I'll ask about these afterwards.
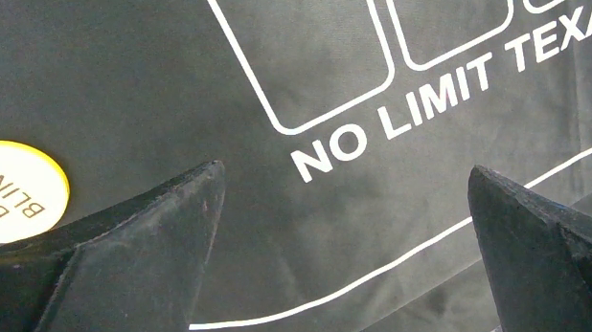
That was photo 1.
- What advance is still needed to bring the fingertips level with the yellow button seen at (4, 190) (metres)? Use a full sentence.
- Looking down the gripper's axis, the fingertips are behind the yellow button seen at (4, 190) by 0.010 metres.
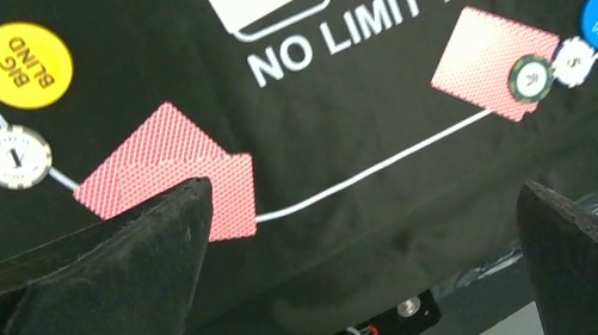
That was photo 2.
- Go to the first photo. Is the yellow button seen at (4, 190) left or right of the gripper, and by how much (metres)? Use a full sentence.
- The sideways correction needed to align the end effector with the yellow button seen at (4, 190) is 0.150 metres to the left.
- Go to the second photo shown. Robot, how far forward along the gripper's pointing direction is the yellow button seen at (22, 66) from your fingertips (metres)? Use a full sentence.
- Along where the gripper points, the separation between its tips and the yellow button seen at (22, 66) is 0.143 metres.
